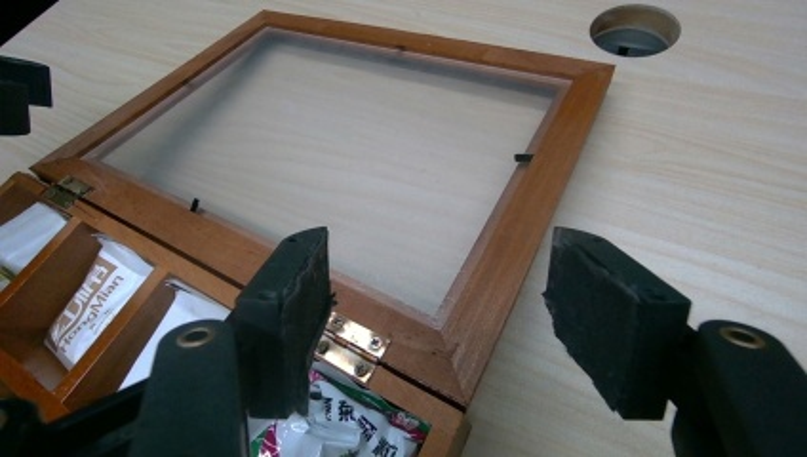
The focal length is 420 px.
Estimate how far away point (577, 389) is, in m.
0.162
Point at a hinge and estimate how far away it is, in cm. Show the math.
Position in the image: (351, 347)
Edge pixels: (341, 367), (361, 326)
Apparent span = √((361 − 341)² + (367 − 326)²) = 46 px
True span ≈ 1.4 cm
Depth = focal length × true span / apparent span = 420 × 1.4 / 46 = 12.8 cm
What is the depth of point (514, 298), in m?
0.141
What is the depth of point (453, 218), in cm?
21.1
